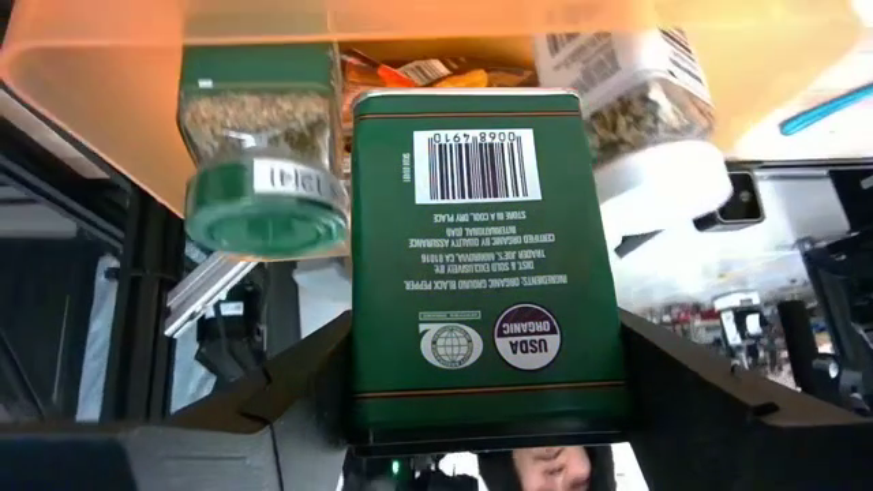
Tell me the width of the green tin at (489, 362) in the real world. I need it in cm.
5.3 cm
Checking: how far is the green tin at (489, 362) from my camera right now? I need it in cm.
8.5 cm
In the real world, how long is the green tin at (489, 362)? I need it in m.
0.075 m
